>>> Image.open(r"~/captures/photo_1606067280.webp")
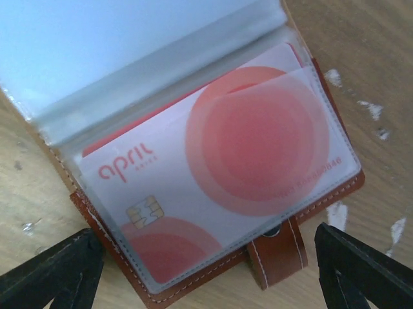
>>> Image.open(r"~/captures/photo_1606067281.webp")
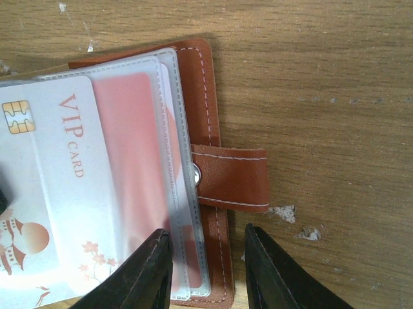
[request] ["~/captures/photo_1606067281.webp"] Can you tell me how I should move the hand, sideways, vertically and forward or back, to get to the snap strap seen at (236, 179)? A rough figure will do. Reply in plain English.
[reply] To get to the snap strap seen at (236, 179): 0 inches right, 1 inch up and 0 inches forward.
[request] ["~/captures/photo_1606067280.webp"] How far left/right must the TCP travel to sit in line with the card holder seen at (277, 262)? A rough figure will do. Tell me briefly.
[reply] It comes to 1 inch right.
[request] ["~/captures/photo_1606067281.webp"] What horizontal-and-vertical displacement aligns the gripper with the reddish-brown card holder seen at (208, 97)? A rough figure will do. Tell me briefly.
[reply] 0 inches left and 2 inches up, roughly.
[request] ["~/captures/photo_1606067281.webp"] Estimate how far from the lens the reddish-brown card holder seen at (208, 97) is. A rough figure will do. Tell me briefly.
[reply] Approximately 3 inches.
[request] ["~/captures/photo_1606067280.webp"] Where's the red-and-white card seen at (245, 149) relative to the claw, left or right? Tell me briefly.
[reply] Right, that's it.
